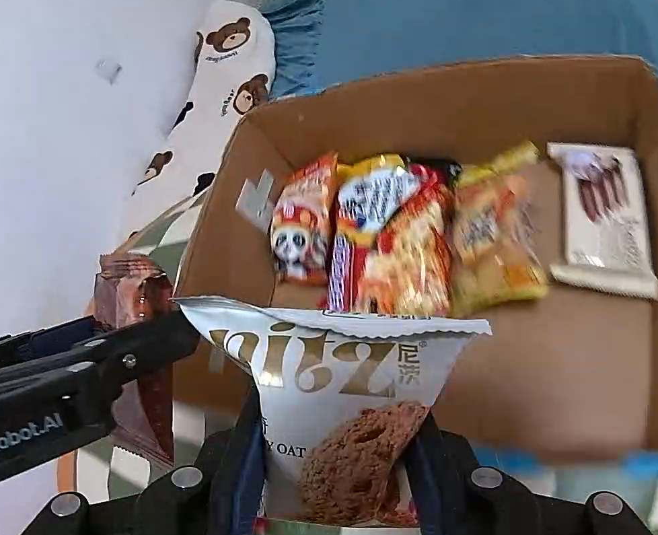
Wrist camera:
- the spot at pixel (x=71, y=60) z distance from camera (centimetres): 96.2
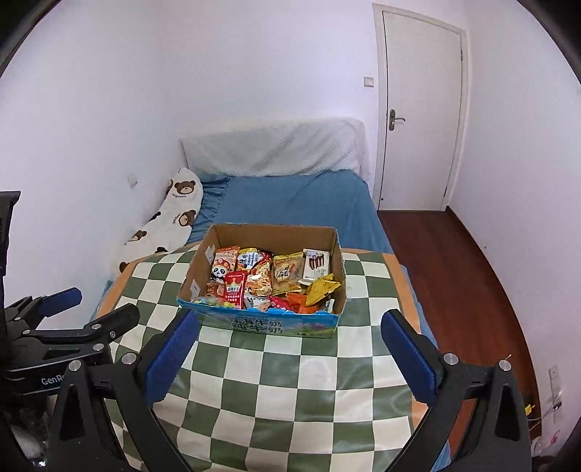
- the spot at pixel (x=220, y=197) z distance from camera (centimetres): 158.6
